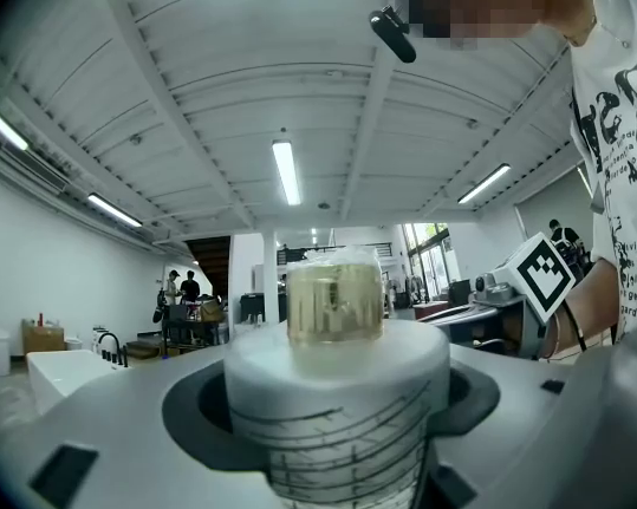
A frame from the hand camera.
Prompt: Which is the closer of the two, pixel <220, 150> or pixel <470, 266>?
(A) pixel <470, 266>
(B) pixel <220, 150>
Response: B

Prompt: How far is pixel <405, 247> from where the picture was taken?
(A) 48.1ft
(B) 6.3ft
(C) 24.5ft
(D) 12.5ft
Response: C

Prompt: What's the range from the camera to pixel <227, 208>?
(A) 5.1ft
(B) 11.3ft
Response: B

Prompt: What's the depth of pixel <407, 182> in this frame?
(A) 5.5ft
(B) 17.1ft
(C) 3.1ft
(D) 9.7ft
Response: D

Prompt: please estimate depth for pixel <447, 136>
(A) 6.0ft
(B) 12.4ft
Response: A

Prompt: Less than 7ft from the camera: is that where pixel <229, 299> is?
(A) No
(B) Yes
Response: A

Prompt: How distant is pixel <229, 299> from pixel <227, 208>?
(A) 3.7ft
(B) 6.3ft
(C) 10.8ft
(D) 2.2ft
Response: B

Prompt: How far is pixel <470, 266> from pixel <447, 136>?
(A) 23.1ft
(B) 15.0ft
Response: B

